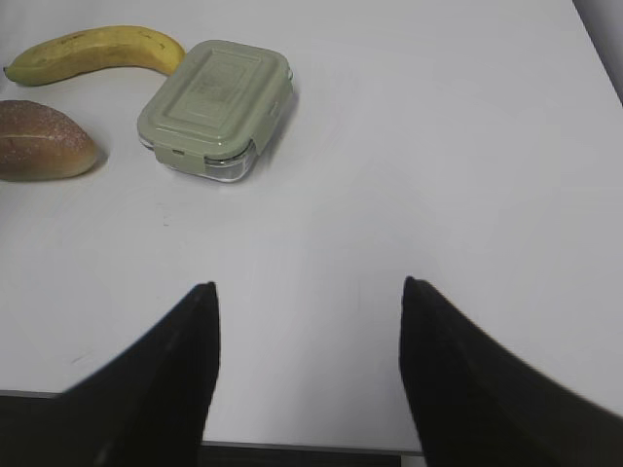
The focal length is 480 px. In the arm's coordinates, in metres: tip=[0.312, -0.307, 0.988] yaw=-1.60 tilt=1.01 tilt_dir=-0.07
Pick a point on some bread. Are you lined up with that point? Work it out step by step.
Bread: at (44, 140)
Going straight down, the gripper lands at: (279, 445)
Offset right in the picture ≈ -0.201 m
Offset up in the picture ≈ 0.228 m
Picture right, in the arm's axes = (cos(yaw), sin(yaw)) = (cos(-1.60), sin(-1.60)) = (-0.029, -1.000)
Picture up, in the arm's axes = (-sin(yaw), cos(yaw)) = (1.000, -0.029)
Move = offset right * picture right + offset up * picture up = -0.201 * (-0.029, -1.000) + 0.228 * (1.000, -0.029) = (0.234, 0.194) m
Target = tip + move = (0.312, -0.307) + (0.234, 0.194) = (0.546, -0.113) m
Distance to move = sqrt(0.234^2 + 0.194^2) = 0.304 m
Lined up (within 0.02 m)? 0.304 >= 0.02, so no
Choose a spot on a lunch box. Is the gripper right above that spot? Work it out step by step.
Lunch box: at (216, 108)
Going straight down, the gripper lands at: (279, 445)
Offset right in the picture ≈ -0.060 m
Offset up in the picture ≈ 0.252 m
Picture right, in the arm's axes = (cos(yaw), sin(yaw)) = (cos(-1.60), sin(-1.60)) = (-0.029, -1.000)
Picture up, in the arm's axes = (-sin(yaw), cos(yaw)) = (1.000, -0.029)
Move = offset right * picture right + offset up * picture up = -0.060 * (-0.029, -1.000) + 0.252 * (1.000, -0.029) = (0.254, 0.053) m
Target = tip + move = (0.312, -0.307) + (0.254, 0.053) = (0.566, -0.254) m
Distance to move = sqrt(0.254^2 + 0.053^2) = 0.259 m
Lined up (within 0.02 m)? 0.259 >= 0.02, so no
